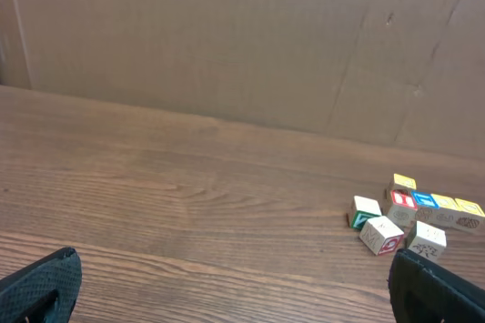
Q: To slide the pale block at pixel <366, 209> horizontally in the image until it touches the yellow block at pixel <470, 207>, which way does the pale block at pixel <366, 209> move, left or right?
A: Right
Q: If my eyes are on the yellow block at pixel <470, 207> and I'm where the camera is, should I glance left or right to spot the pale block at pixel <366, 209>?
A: Left
